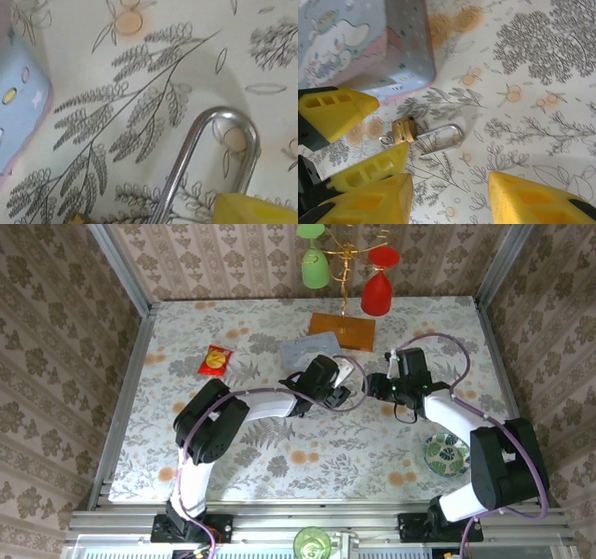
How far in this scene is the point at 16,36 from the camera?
0.100m

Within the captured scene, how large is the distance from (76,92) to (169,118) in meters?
0.036

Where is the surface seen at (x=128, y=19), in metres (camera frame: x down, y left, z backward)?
(-0.037, 0.009, -0.155)

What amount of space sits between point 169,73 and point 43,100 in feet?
0.159

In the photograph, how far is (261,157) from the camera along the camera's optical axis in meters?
0.141

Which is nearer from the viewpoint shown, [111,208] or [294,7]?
[111,208]

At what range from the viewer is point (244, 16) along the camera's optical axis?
0.511 ft

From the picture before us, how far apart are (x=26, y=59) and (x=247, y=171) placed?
8.2 cm

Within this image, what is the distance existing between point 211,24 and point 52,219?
0.093 metres

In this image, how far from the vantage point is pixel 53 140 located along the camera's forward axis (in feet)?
0.465

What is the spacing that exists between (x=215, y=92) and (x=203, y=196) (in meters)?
0.037

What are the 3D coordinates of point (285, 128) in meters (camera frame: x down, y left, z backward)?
(0.005, -0.047, -0.144)

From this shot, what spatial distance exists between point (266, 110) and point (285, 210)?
0.064 meters

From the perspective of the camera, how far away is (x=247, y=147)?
14.2 cm

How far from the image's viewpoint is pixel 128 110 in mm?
145

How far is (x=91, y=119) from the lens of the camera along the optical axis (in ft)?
0.472

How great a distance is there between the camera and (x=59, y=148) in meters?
0.141

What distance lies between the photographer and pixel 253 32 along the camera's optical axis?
154 mm

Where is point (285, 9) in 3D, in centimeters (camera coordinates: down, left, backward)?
(-4.0, -5.3, -15.7)

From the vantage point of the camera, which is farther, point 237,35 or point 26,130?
point 237,35
